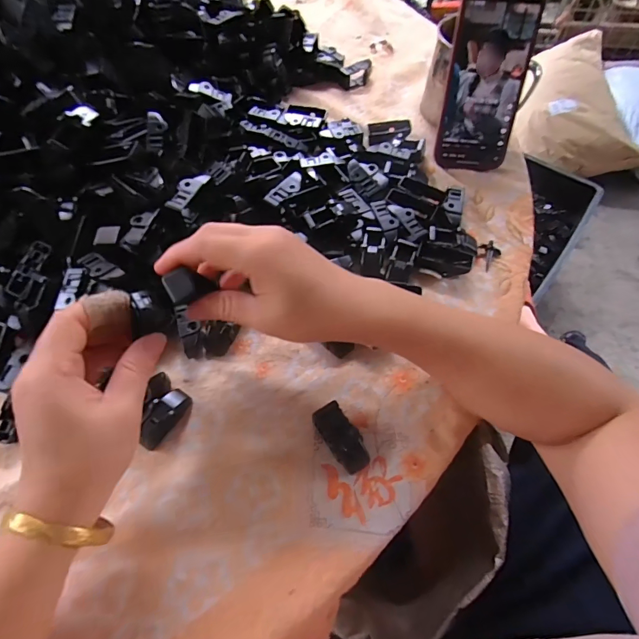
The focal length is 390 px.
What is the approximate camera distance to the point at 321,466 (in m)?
0.28

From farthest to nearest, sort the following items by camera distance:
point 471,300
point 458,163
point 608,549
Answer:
point 458,163 > point 471,300 > point 608,549

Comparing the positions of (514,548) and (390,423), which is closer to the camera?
(390,423)

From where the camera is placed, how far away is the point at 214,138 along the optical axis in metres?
0.39

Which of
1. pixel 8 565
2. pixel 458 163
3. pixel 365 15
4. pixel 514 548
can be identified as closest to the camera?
pixel 8 565

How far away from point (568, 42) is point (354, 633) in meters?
1.56

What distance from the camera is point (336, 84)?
1.621ft

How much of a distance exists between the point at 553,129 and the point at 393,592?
1267 millimetres

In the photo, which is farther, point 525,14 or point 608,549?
point 525,14

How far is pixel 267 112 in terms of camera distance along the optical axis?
429mm

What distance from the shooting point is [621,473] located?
0.800 ft

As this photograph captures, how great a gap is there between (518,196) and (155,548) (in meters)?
0.45

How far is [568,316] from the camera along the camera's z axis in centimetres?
112.7

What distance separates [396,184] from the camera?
1.292 feet

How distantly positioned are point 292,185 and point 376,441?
0.24 m

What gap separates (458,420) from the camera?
0.30 meters

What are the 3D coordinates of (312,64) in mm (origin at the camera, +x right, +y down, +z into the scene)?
(-8, -324, 486)

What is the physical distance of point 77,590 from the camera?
247 millimetres

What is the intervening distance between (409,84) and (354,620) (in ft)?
2.20

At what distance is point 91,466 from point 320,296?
15.1 cm

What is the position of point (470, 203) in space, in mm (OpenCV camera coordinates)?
(155, -119, 394)

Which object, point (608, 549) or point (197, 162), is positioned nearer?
point (608, 549)

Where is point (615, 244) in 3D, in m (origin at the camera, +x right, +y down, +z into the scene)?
(0.897, -0.228, 1.167)
